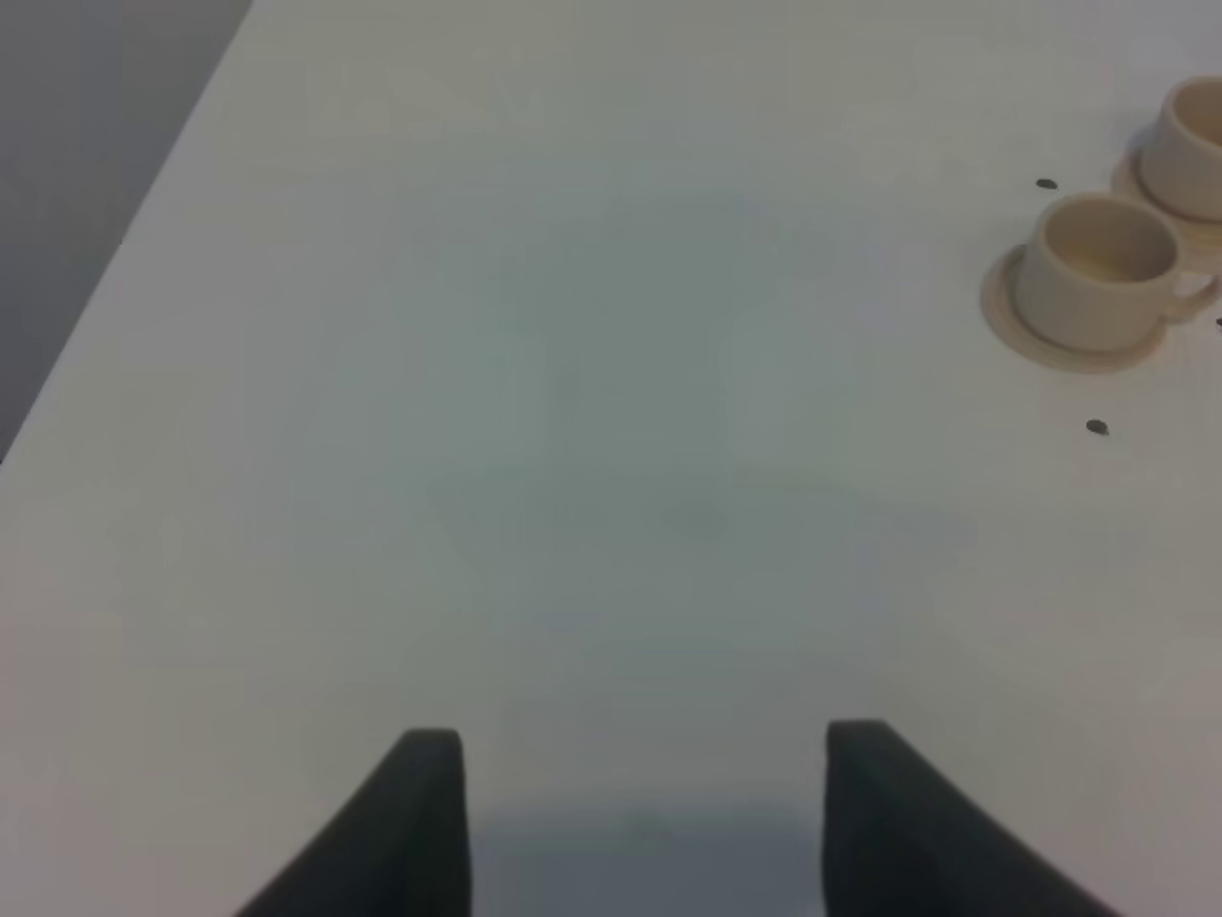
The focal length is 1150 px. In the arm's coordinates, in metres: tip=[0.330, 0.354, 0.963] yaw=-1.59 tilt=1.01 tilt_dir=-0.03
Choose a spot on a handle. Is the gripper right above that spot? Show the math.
Handle: pixel (1180, 306)
Going straight down, the gripper lands: below the picture
Error right in the picture: about 0.187 m
Error up in the picture: about 0.217 m
Picture right, in the arm's axes = (cos(yaw), sin(yaw)) = (cos(-1.59), sin(-1.59)) = (-0.019, -1.000)
Picture up, in the arm's axes = (-sin(yaw), cos(yaw)) = (1.000, -0.019)
Move = error right * picture right + error up * picture up = 0.187 * (-0.019, -1.000) + 0.217 * (1.000, -0.019) = (0.213, -0.191) m
New position = tip + move = (0.330, 0.354) + (0.213, -0.191) = (0.543, 0.163) m
Length of the move = sqrt(0.213^2 + (-0.191)^2) = 0.286 m
Lined up (within 0.02 m)? 0.286 >= 0.02, so no
